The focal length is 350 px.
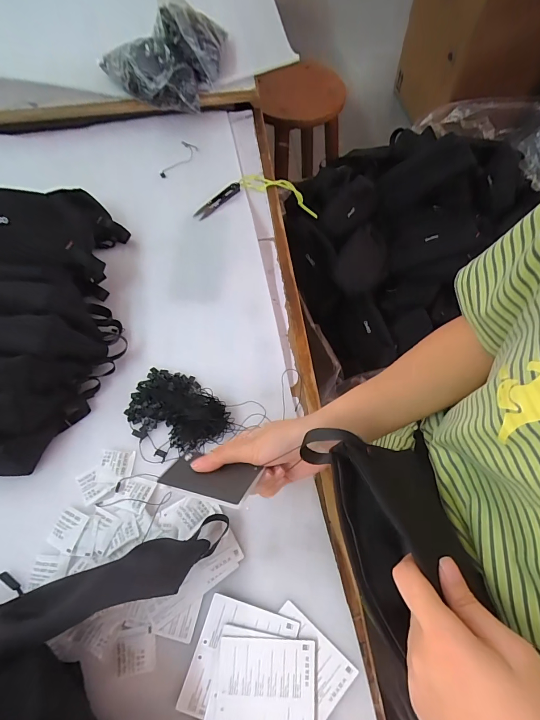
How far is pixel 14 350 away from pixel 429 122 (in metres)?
1.047

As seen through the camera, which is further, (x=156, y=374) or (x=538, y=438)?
(x=156, y=374)

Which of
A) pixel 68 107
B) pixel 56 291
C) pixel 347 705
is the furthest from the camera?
pixel 68 107

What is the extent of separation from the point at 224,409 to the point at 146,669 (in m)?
0.268

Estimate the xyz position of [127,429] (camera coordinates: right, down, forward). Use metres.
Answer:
(-0.172, 0.089, 0.432)

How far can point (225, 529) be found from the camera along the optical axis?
36.5 cm

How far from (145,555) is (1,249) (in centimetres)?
40.7

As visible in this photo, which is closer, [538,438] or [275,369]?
[538,438]

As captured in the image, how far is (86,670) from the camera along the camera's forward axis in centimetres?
30.8

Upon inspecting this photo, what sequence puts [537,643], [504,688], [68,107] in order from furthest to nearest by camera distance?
1. [68,107]
2. [537,643]
3. [504,688]

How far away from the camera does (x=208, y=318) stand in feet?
1.694

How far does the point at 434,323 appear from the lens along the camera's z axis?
0.755 m

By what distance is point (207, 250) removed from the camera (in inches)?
22.15

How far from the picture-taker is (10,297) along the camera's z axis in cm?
41.1

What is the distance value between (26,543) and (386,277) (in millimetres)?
757

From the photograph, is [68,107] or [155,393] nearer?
[155,393]

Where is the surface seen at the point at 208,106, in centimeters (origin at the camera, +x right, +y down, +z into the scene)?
(-10.8, -45.4, 71.3)

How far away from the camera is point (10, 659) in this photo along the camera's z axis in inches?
10.21

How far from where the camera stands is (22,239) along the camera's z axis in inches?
18.57

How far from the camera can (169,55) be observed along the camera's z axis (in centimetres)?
64.4

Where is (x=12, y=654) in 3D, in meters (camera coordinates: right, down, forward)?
(-0.205, 0.236, 0.263)

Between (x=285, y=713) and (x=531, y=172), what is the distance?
1.140 meters

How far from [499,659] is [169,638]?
29.7 cm
